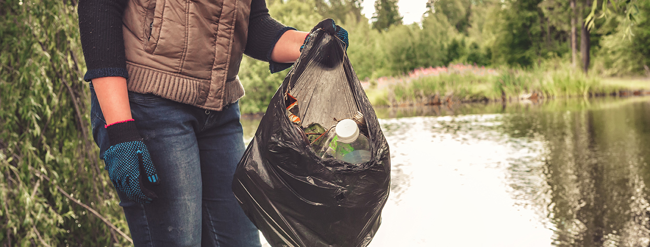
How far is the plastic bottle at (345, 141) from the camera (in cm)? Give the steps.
Edges: (325, 153), (371, 153)
Real span ≈ 11.6 cm
Span in pixels = 371 - 325 = 46 px
Focal length ≈ 470 px
Depth = focal length * real span / span in pixels = 470 * 11.6 / 46 = 118.5 cm
